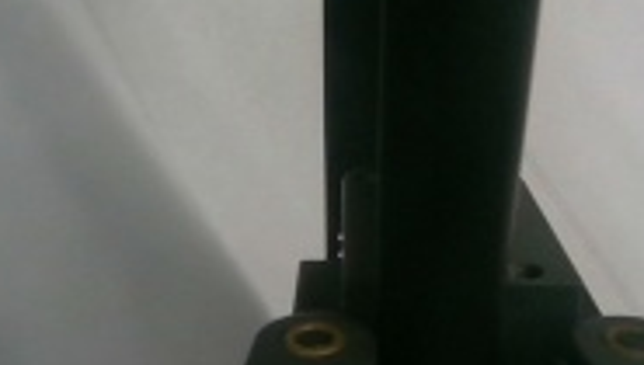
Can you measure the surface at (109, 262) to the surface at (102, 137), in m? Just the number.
0.034
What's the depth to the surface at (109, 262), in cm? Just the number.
18.0
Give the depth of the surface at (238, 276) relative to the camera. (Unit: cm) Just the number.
18.5
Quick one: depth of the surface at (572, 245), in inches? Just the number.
8.2
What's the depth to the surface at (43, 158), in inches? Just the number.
7.5
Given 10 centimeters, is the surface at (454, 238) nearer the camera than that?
yes
